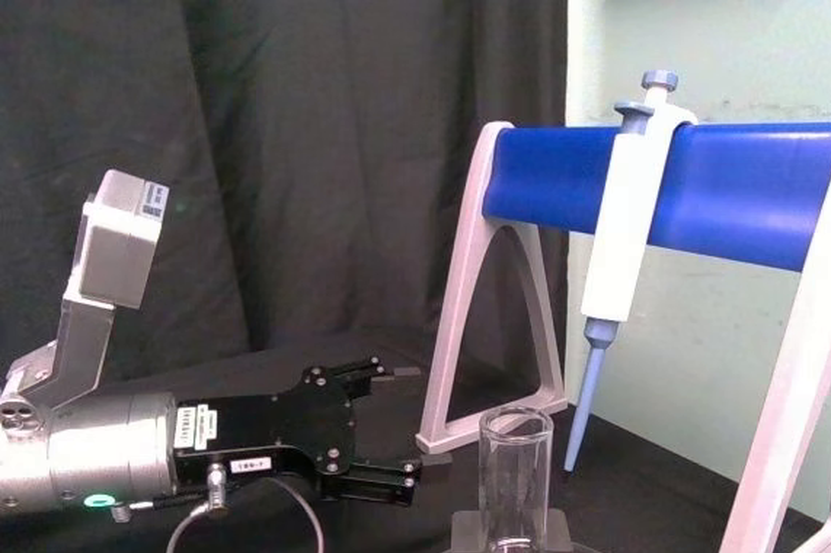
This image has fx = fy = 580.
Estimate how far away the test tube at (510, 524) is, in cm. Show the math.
Physical span ≈ 1.5 cm
Edges: (482, 524), (545, 526)
Span in the image = √((545 − 482)² + (526 − 524)²) = 63 px
Depth = focal length × physical span / span in the image = 580 × 1.5 / 63 = 13.8 cm
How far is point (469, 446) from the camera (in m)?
0.527
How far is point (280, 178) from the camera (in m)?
0.697
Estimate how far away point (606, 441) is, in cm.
53.0
